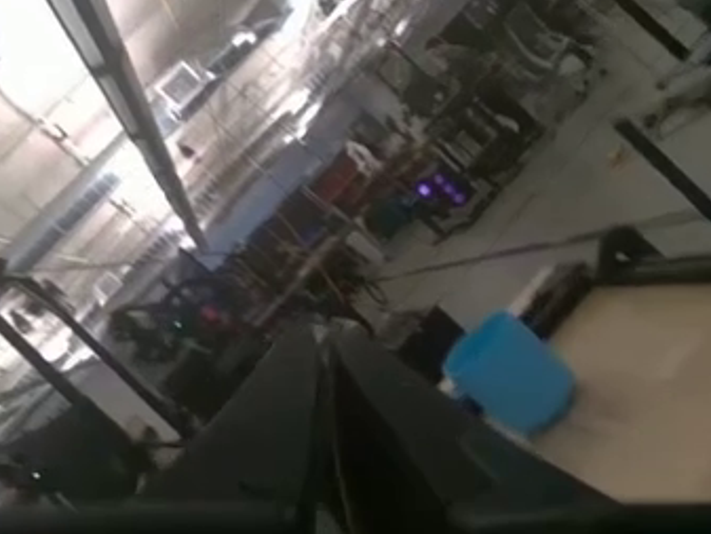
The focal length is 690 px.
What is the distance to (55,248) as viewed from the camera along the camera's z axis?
13.397 feet

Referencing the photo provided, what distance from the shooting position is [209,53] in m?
4.275

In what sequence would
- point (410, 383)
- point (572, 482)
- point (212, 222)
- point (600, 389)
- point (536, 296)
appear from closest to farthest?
point (572, 482)
point (410, 383)
point (600, 389)
point (536, 296)
point (212, 222)

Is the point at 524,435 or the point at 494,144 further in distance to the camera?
the point at 494,144

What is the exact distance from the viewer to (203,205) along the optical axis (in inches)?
168.82

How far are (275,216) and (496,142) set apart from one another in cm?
146.0

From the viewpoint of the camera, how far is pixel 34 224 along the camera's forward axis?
159.25 inches

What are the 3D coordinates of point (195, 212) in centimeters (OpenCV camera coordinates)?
(-102.5, -35.1, 427.8)

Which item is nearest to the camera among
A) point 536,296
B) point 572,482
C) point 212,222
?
point 572,482

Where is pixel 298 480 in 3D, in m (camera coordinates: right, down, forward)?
(-0.005, 0.019, 0.062)

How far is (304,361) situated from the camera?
0.093 meters

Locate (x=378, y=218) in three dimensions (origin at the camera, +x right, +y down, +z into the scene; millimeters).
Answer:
(132, -310, 4379)

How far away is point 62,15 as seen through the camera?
2.354 metres

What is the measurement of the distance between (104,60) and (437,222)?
7.606ft

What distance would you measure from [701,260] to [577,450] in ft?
0.627

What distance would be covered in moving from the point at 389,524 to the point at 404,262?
4.276 meters

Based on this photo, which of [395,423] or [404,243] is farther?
[404,243]

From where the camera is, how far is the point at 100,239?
415.2 centimetres

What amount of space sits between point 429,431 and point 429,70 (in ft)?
14.984

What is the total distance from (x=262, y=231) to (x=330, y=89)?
3.328ft

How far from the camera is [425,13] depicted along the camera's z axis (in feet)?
14.403

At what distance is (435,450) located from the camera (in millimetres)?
70

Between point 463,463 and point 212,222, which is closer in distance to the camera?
point 463,463
